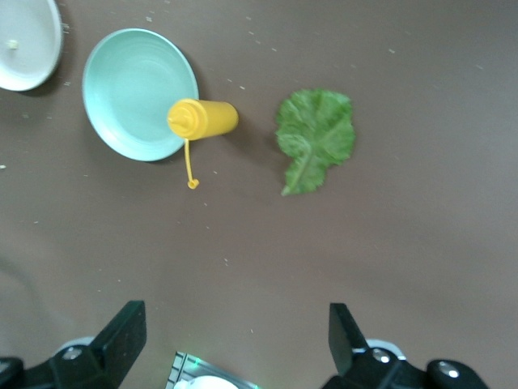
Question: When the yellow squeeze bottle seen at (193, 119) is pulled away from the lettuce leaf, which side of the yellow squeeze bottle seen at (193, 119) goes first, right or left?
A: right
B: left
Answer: B

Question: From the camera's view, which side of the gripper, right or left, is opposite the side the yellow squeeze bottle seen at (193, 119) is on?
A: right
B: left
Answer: A

